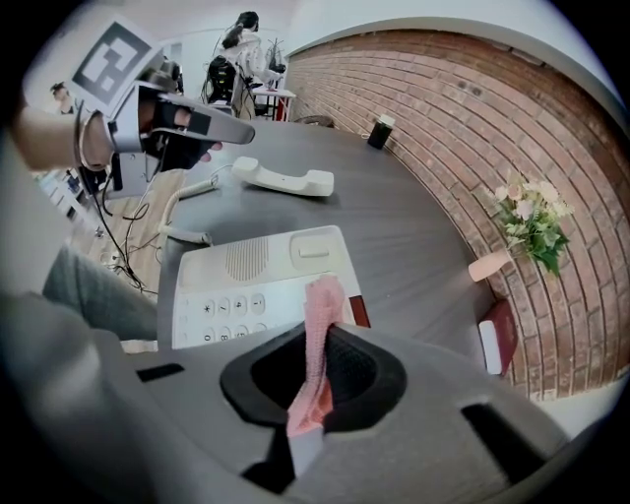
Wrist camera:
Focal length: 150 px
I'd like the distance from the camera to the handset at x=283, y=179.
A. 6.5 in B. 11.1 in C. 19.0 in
B.
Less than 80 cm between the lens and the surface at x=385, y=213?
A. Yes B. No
A.
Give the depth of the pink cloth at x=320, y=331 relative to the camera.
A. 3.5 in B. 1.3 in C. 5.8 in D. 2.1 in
A.
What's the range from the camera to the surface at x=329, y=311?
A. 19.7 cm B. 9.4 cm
B.
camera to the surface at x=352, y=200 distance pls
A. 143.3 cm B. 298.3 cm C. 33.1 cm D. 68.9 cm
C.
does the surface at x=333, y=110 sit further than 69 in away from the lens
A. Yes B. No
B.
